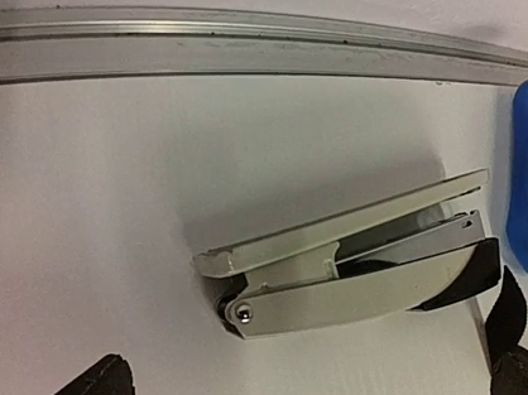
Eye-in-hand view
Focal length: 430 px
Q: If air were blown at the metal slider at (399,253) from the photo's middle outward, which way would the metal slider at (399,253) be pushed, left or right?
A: right
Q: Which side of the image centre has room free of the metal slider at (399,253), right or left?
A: left
